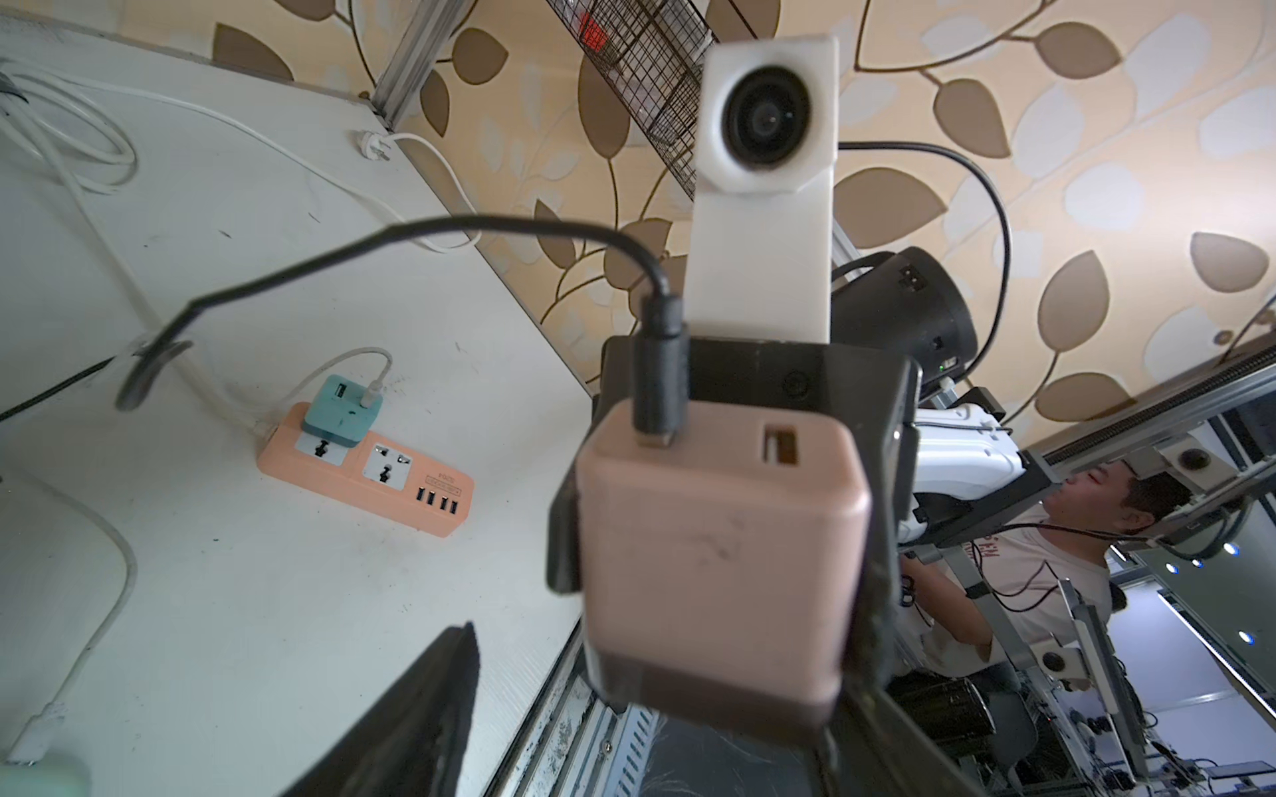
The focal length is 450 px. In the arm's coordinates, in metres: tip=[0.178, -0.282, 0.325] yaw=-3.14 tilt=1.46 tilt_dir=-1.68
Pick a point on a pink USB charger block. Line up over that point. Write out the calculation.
Pink USB charger block: pixel (719, 552)
Going straight down, the gripper lands at: (636, 649)
Offset right in the picture ≈ -0.021 m (as if seen from straight overhead; perspective puts the point's pixel right of the landing spot)
Offset up in the picture ≈ -0.007 m (as if seen from straight overhead; perspective puts the point's pixel above the landing spot)
Picture right, in the arm's axes = (cos(yaw), sin(yaw)) = (cos(-3.14), sin(-3.14)) = (-1.000, -0.002)
Picture up, in the arm's axes = (-sin(yaw), cos(yaw)) = (0.002, -1.000)
Move = offset right × picture right + offset up × picture up = -0.021 × (-1.000, -0.002) + (-0.007) × (0.002, -1.000) = (0.021, 0.007) m
Goal = tip + move = (0.178, -0.282) + (0.021, 0.007) = (0.199, -0.275) m
Length of the move = √(0.021² + 0.007²) = 0.022 m
Already lined up (within 0.02 m)? 0.022 ≥ 0.02, so no
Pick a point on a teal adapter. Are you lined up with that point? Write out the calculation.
Teal adapter: pixel (344, 414)
Going straight down, the gripper lands at: (636, 649)
Offset right in the picture ≈ -0.079 m
Offset up in the picture ≈ 0.215 m
Picture right, in the arm's axes = (cos(yaw), sin(yaw)) = (cos(-3.14), sin(-3.14)) = (-1.000, -0.002)
Picture up, in the arm's axes = (-sin(yaw), cos(yaw)) = (0.002, -1.000)
Move = offset right × picture right + offset up × picture up = -0.079 × (-1.000, -0.002) + 0.215 × (0.002, -1.000) = (0.079, -0.215) m
Goal = tip + move = (0.178, -0.282) + (0.079, -0.215) = (0.257, -0.497) m
Length of the move = √(0.079² + (-0.215)²) = 0.229 m
Lined up (within 0.02 m)? 0.229 ≥ 0.02, so no
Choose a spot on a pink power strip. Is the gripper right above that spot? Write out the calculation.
Pink power strip: pixel (367, 477)
Going straight down, the gripper lands at: (636, 649)
Offset right in the picture ≈ -0.040 m
Offset up in the picture ≈ 0.209 m
Picture right, in the arm's axes = (cos(yaw), sin(yaw)) = (cos(-3.14), sin(-3.14)) = (-1.000, -0.002)
Picture up, in the arm's axes = (-sin(yaw), cos(yaw)) = (0.002, -1.000)
Move = offset right × picture right + offset up × picture up = -0.040 × (-1.000, -0.002) + 0.209 × (0.002, -1.000) = (0.040, -0.209) m
Goal = tip + move = (0.178, -0.282) + (0.040, -0.209) = (0.218, -0.491) m
Length of the move = √(0.040² + (-0.209)²) = 0.213 m
Lined up (within 0.02 m)? 0.213 ≥ 0.02, so no
